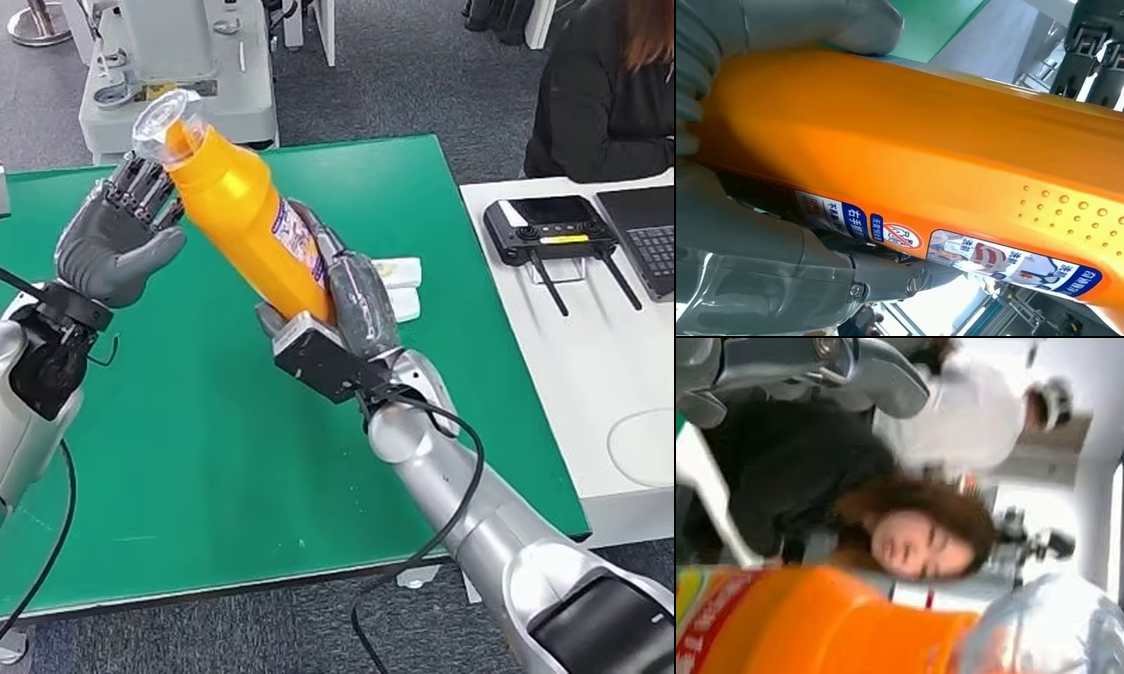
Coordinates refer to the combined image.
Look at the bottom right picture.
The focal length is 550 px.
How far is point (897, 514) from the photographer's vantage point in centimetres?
100.8

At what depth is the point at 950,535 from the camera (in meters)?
1.026

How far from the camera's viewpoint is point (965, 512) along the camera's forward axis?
103.2 cm

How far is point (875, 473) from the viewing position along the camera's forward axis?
3.208 ft

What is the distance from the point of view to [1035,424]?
215.5 centimetres

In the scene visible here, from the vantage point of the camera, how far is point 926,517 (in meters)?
1.015
